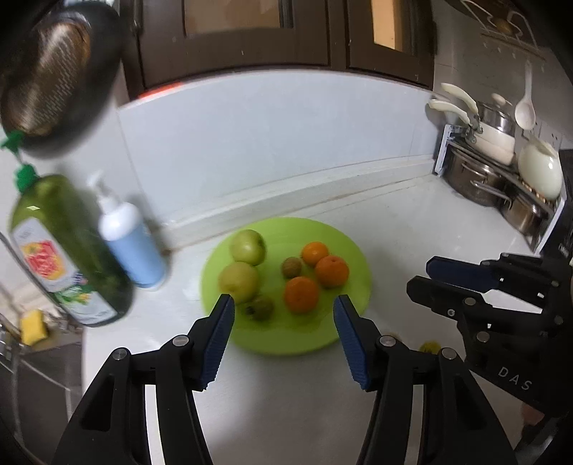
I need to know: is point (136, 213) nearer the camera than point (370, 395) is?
No.
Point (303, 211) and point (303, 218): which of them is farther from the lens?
Point (303, 211).
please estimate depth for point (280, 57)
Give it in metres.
0.284 m.
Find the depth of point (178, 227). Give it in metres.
0.329 m.
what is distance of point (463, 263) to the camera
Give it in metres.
0.116 m.
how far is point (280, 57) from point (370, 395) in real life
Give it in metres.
0.506 m.
